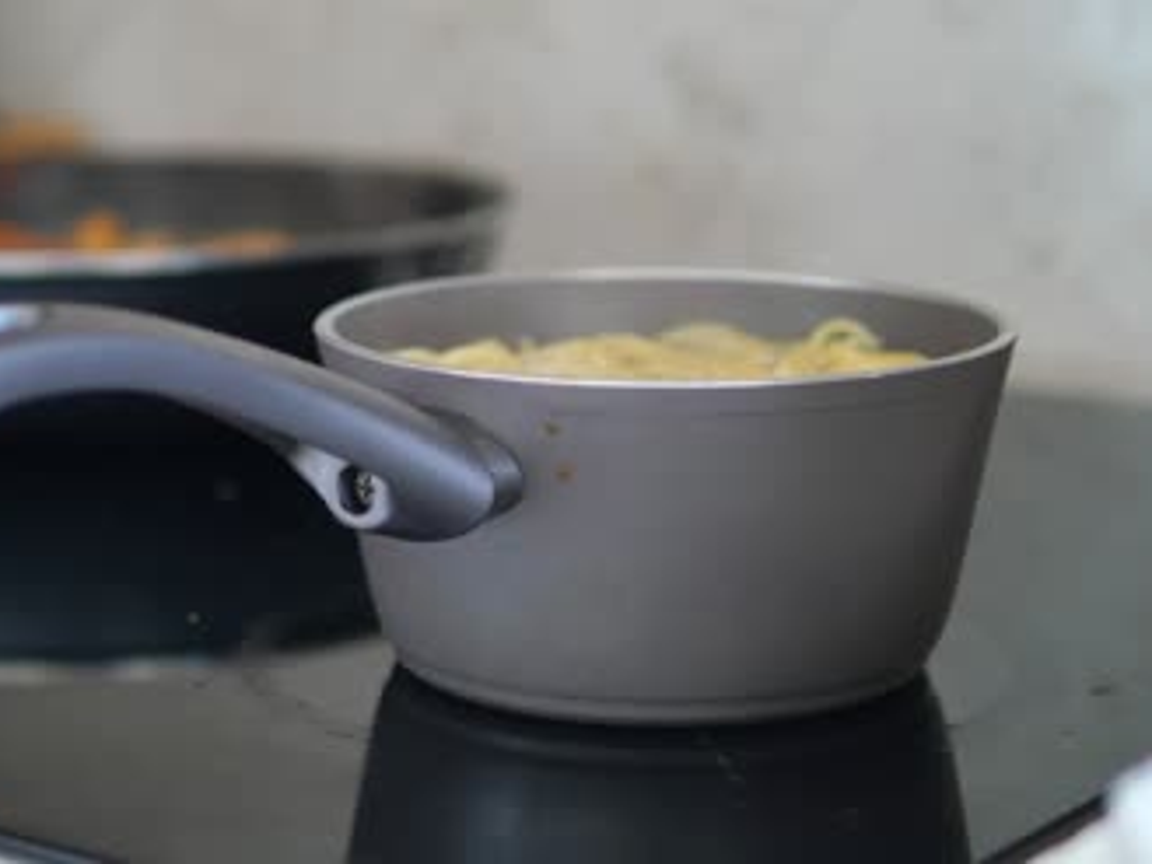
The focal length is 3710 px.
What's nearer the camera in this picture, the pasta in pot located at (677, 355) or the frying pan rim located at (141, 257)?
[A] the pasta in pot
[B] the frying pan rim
[A]
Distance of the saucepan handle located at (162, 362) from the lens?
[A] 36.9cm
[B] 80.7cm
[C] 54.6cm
[B]
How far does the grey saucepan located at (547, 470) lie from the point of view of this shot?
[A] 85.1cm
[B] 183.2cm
[A]
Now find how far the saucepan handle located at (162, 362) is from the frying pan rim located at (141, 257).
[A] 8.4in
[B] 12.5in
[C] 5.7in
[B]
